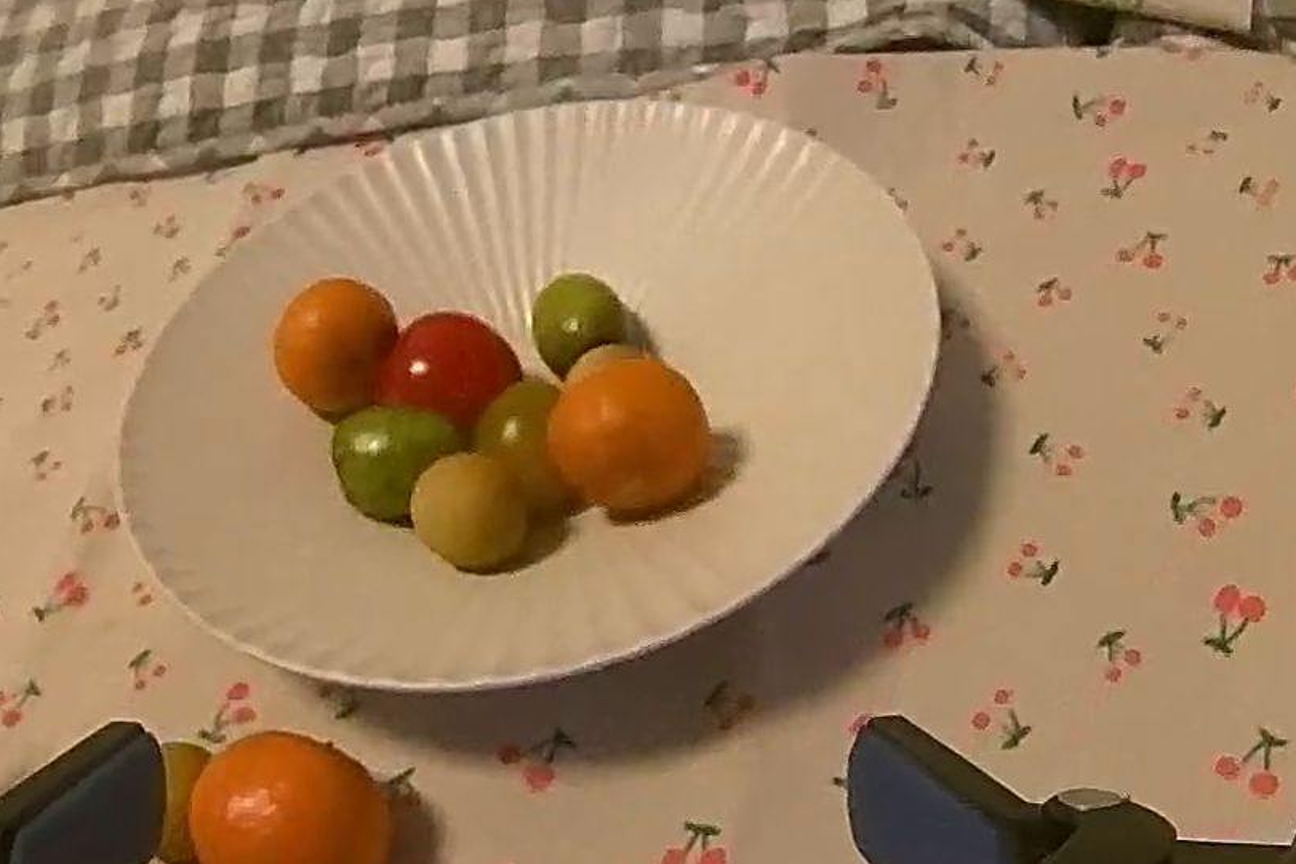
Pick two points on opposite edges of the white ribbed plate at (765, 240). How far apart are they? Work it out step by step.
True span ≈ 20.8 cm
Edge pixels: (120, 485), (940, 310)
Span in the image = √((940 - 120)² + (485 - 310)²) = 838 px
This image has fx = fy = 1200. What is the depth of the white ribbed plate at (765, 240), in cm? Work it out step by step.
Distance from the camera = focal length · true span / span in the image = 1200 · 20.8 / 838 = 29.8 cm
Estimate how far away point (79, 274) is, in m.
0.455
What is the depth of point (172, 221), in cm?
46.3
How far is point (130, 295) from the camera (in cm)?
43.7
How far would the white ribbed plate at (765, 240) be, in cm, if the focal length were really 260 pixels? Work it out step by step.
Distance from the camera = focal length · true span / span in the image = 260 · 20.8 / 838 = 6.5 cm
